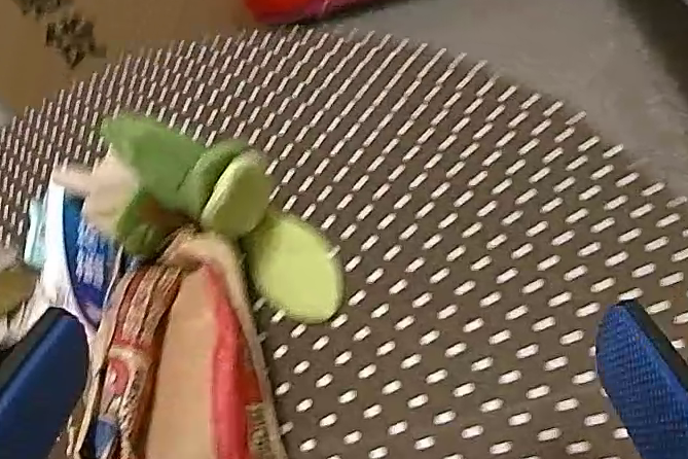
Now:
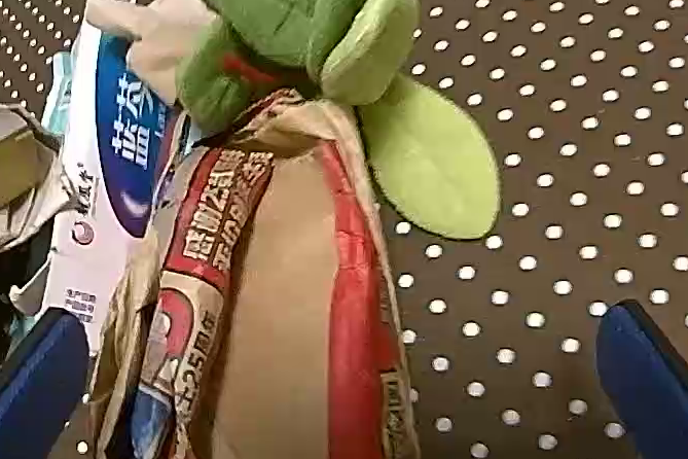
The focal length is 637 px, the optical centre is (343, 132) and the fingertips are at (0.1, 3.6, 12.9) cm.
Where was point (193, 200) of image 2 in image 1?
[127, 302]
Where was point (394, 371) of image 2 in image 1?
[258, 403]
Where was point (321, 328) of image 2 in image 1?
[208, 377]
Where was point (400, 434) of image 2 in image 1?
[265, 444]
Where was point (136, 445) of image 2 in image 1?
[97, 449]
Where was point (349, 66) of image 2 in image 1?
[216, 212]
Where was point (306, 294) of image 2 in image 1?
[199, 357]
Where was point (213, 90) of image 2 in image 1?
[138, 231]
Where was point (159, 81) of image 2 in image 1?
[105, 225]
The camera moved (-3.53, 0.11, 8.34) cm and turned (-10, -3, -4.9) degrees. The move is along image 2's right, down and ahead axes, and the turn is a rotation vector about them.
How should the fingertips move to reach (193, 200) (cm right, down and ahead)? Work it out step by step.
Match in image 1: (127, 302)
Lens distortion: too large to triangulate
Depth by eye: about 14.5 cm
Right of the camera = (x - centre x) * depth / focal length = (193 - 343) * 14.5 / 637 = -3.4 cm
Down from the camera = (y - centre y) * depth / focal length = (200 - 132) * 14.5 / 637 = 1.5 cm
From the fingertips = (right, down, depth) - fingertips = (-3.4, 1.5, 14.5) - (0.1, 3.6, 12.9) = (-3.5, -2.1, 1.6) cm
If I closed now, would that point be between the fingertips? no
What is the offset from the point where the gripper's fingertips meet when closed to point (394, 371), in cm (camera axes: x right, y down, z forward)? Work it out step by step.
Match in image 1: (258, 403)
Lens distortion: too large to triangulate
Depth by eye: about 13.3 cm
Right of the camera: about 1.1 cm
Down from the camera: about 5.3 cm
From the fingertips = (right, down, depth) - fingertips = (1.1, 5.3, 13.3) - (0.1, 3.6, 12.9) = (1.0, 1.7, 0.4) cm
If I closed now, would that point be between the fingertips? maybe
